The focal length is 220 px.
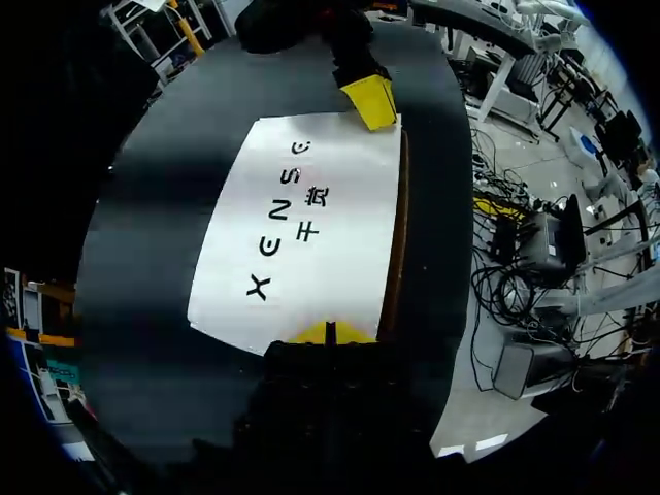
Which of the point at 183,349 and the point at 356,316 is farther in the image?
the point at 183,349

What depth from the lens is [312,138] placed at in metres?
0.154

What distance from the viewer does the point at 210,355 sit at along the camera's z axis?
163 mm

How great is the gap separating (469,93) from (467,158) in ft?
5.231

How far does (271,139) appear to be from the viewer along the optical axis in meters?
0.172

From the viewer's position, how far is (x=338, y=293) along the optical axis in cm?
11.4

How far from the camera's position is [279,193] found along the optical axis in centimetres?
14.3

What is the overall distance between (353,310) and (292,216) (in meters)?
0.068

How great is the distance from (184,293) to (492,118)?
1.932 m

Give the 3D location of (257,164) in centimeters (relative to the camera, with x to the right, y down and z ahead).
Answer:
(-6.2, -6.5, 16.6)

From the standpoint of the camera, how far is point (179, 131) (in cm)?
26.1

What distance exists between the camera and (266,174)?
152 mm

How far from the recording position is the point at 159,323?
0.578 feet

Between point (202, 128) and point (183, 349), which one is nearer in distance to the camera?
point (183, 349)

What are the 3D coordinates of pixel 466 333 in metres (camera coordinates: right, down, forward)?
(0.547, 0.371, 0.703)

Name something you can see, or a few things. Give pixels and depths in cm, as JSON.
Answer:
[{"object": "white box", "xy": [300, 228], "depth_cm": 13.1}]

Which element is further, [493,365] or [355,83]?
[493,365]

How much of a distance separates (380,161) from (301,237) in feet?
0.231
